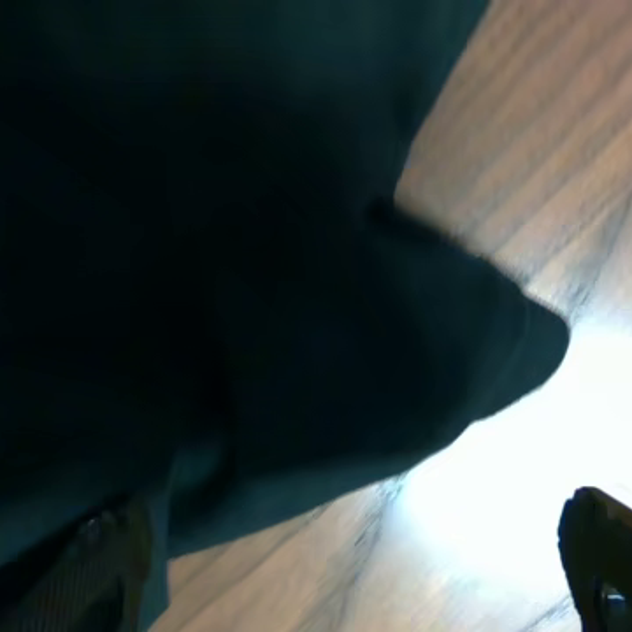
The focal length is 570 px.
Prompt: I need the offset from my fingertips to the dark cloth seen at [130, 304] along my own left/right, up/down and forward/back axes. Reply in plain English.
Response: 2.1 inches left, 0.6 inches up and 2.0 inches forward, relative to the hand.

